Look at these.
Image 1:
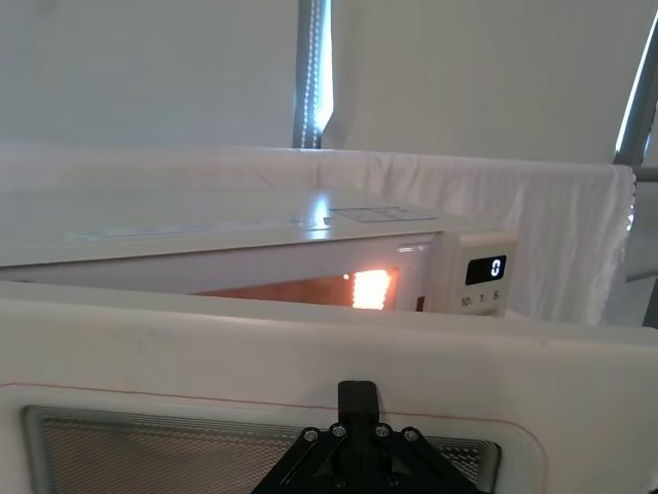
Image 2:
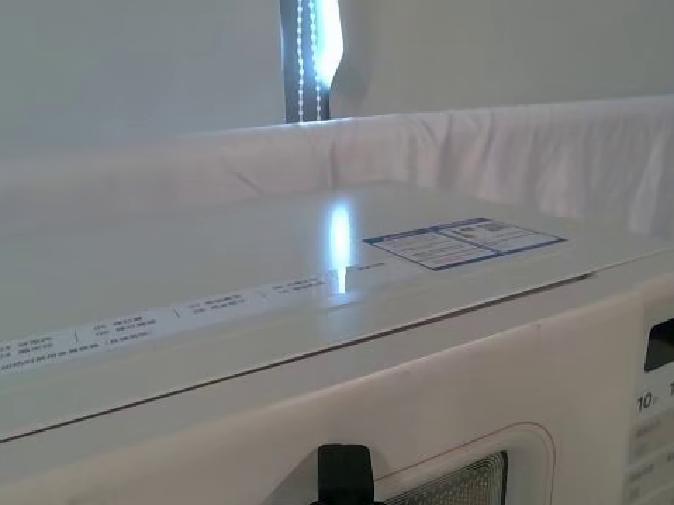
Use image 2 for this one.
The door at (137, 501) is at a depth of 155 millimeters.
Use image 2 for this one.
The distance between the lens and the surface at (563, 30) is 895 millimeters.
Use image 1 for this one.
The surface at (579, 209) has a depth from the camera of 1029 millimeters.
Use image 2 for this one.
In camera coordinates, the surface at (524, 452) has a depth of 224 millimeters.
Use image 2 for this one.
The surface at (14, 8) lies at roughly 568 millimeters from the camera.
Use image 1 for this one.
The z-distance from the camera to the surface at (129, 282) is 236 millimeters.
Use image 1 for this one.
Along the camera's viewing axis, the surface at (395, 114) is 934 millimeters out.
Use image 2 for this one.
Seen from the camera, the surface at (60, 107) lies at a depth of 612 millimeters.
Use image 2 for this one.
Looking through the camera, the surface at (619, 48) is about 941 millimeters away.
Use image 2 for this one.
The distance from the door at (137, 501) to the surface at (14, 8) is 598 millimeters.
